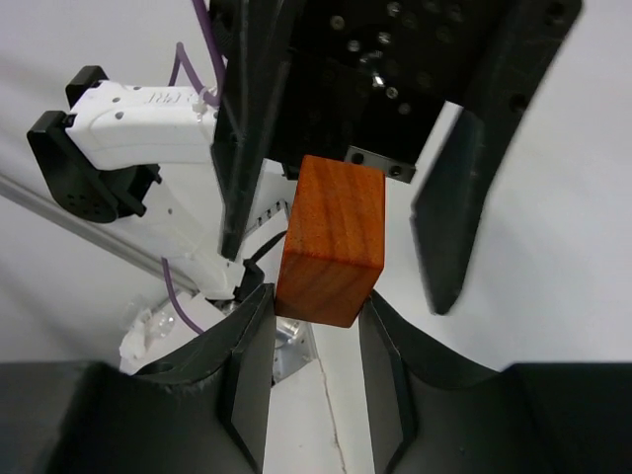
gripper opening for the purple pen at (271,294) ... Not visible.
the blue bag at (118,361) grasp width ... No blue bag visible.
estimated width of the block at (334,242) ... 3.0 centimetres.
